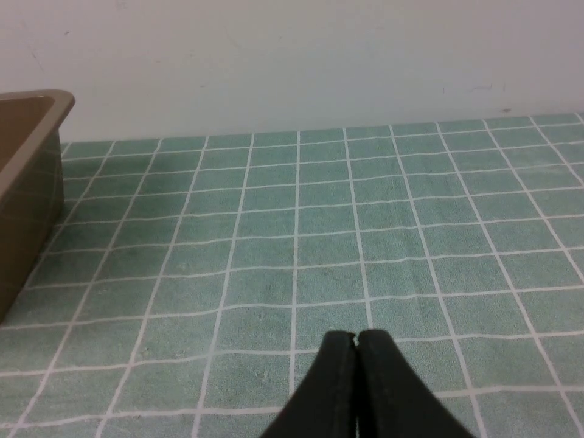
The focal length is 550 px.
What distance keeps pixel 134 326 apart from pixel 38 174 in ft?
0.425

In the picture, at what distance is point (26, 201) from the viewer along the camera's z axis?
383mm

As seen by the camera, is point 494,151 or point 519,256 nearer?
point 519,256

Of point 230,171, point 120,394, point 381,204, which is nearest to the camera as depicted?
point 120,394

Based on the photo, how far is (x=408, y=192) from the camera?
1.517ft

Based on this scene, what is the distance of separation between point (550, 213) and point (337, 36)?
269 millimetres

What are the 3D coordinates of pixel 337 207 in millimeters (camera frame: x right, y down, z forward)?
(37, -10, 454)

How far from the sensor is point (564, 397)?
10.90 inches

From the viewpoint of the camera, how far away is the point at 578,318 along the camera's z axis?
1.058ft

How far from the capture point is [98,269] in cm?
41.6

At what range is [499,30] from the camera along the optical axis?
1.763 feet

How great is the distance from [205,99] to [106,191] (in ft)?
0.484

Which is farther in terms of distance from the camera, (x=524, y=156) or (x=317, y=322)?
(x=524, y=156)

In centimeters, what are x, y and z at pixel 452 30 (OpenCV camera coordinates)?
(15.8, -18.7, 53.9)

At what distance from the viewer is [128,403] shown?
309mm

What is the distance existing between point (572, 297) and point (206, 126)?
0.410 m

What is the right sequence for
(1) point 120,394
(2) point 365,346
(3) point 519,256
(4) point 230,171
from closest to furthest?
(2) point 365,346 < (1) point 120,394 < (3) point 519,256 < (4) point 230,171

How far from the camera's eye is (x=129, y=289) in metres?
0.393

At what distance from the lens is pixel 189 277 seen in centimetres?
39.7

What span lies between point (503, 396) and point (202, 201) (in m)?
0.296

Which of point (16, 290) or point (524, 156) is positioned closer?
point (16, 290)

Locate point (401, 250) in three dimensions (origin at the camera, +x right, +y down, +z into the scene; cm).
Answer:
(8.0, 2.3, 39.7)

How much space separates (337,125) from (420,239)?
23.4 centimetres
